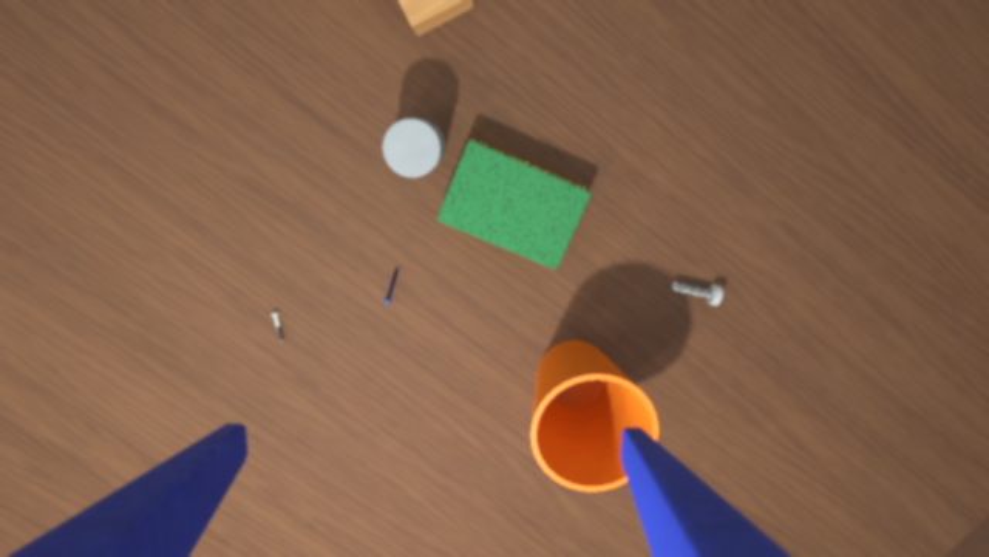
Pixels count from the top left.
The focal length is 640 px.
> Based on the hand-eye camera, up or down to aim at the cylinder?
up
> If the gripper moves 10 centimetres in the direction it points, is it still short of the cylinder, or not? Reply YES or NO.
YES
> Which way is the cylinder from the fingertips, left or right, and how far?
left by 3.1 centimetres
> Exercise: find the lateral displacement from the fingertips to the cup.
right by 8.1 centimetres
